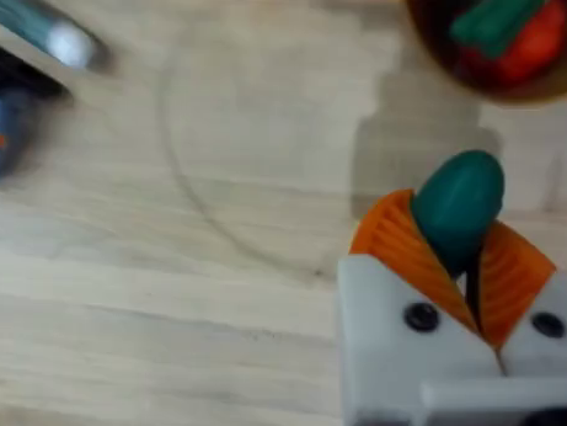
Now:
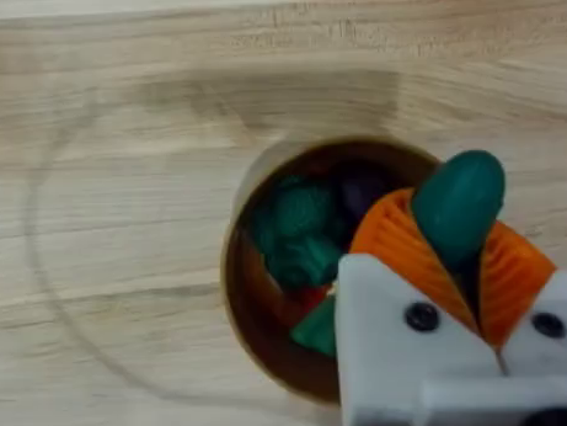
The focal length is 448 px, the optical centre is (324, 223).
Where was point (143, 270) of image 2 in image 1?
[321, 20]
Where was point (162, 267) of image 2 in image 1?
[337, 20]
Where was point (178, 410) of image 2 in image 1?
[332, 145]
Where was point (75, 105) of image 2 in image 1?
out of view
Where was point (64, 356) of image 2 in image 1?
[252, 84]
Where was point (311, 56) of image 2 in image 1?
out of view
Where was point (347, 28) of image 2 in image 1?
out of view
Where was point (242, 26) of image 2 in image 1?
out of view
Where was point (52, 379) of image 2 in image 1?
[241, 101]
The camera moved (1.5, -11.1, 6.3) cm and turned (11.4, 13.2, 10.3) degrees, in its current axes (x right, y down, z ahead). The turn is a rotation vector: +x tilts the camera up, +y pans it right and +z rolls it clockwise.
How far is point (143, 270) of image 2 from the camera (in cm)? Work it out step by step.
Match in image 1: (321, 20)
Lens distortion: small
Corrected for the turn = (321, 20) rotated by (-11.4, -13.2, -10.3) degrees = (192, 127)
Disparity in y = 127 - 270 = -143 px
Pixels from centre = 127 - 223 = -96 px
Depth = (focal length * move down - pixels from centre * move ahead) / disparity = (448 * (-11.1) - (-96) * 6.3) / (-143) = (-4972.8 - (-604.8)) / (-143) = -4368 / (-143) = 30.5 cm
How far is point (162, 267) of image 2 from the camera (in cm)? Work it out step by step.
Match in image 1: (337, 20)
Lens distortion: small
Corrected for the turn = (337, 20) rotated by (-11.4, -13.2, -10.3) degrees = (208, 126)
Disparity in y = 126 - 267 = -141 px
Pixels from centre = 126 - 223 = -97 px
Depth = (focal length * move down - pixels from centre * move ahead) / disparity = (448 * (-11.1) - (-97) * 6.3) / (-141) = (-4972.8 - (-611.1)) / (-141) = -4361.7 / (-141) = 30.9 cm
